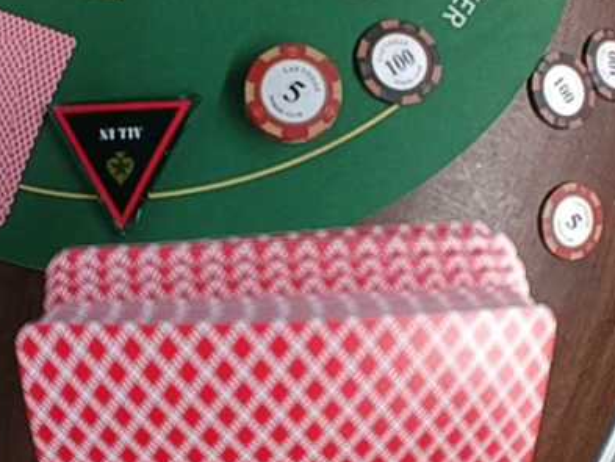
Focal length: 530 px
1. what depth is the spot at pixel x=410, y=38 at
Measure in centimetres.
Roughly 22.7cm.
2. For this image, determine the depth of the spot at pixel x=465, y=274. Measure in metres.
The depth is 0.066m.
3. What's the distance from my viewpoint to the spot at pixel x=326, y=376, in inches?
2.2in.
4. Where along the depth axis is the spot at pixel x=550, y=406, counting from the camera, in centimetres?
It's roughly 26.2cm from the lens.
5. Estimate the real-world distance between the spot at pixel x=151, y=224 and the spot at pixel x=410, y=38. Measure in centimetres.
My estimate is 14.4cm.
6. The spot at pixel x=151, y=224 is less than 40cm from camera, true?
Yes.
